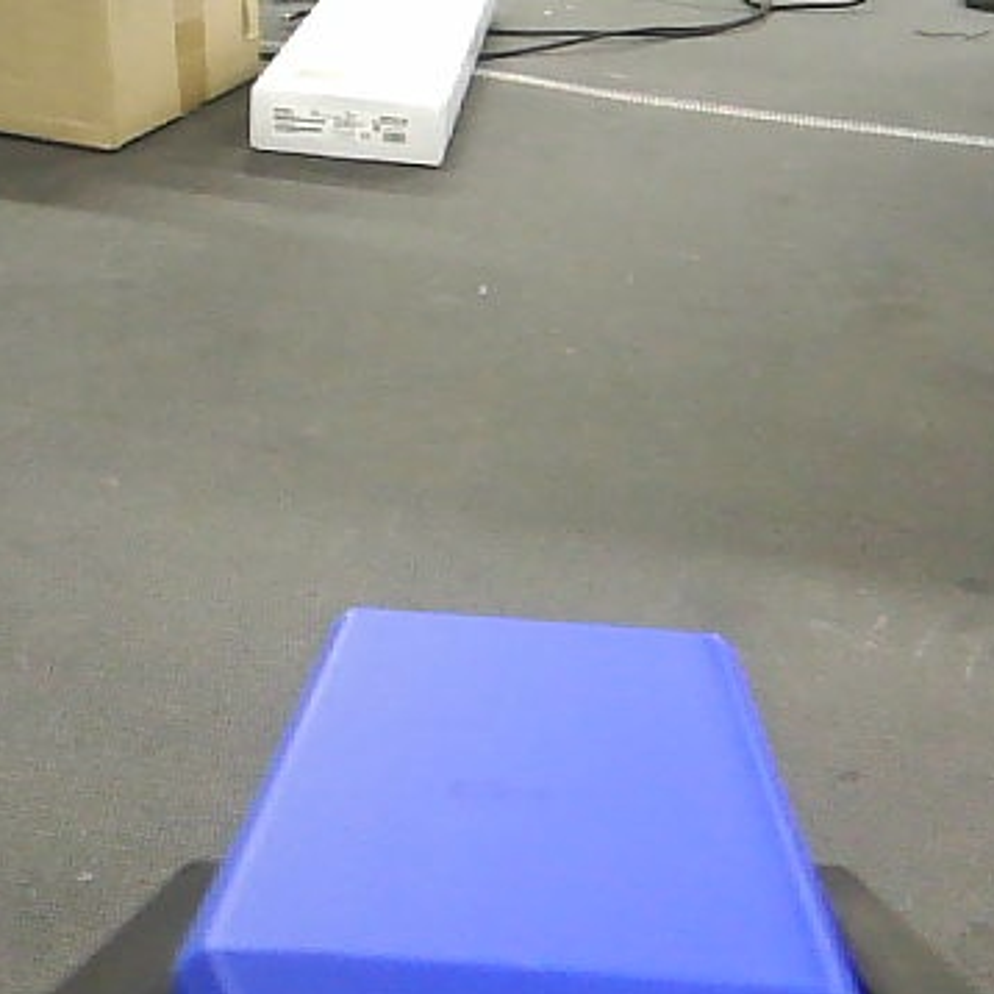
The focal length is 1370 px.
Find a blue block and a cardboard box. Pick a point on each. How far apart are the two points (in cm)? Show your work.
Blue block: pixel (517, 984), depth ≈ 9.0 cm
Cardboard box: pixel (73, 70), depth ≈ 95.5 cm
Difference across the image ≈ 50.8 cm
Depth difference = 95.5 - 9.0 = 86.5 cm
Straight-line distance = √(difference across the image² + depth difference²) = √(50.8² + 86.5²) = 100.3 cm
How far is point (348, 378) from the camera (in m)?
0.721
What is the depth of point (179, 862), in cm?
42.7
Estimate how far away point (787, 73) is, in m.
1.338
